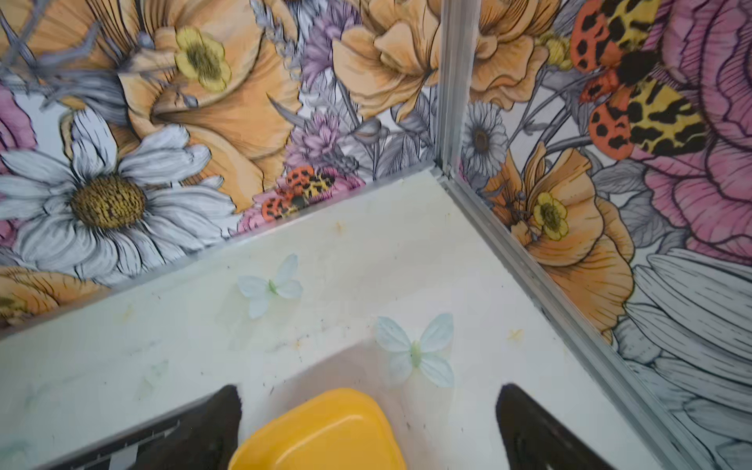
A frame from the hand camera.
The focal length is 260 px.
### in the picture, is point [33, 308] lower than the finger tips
No.

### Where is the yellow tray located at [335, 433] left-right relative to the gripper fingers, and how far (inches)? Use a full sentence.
The lateral move that lines the hand up with the yellow tray is 1.4 in left.

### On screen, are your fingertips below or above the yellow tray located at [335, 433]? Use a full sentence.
The fingertips appear above the yellow tray located at [335, 433] in the photo.

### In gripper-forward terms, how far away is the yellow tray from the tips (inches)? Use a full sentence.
In the pointing direction, the distance still to close between the jaws and the yellow tray is 4.5 in.

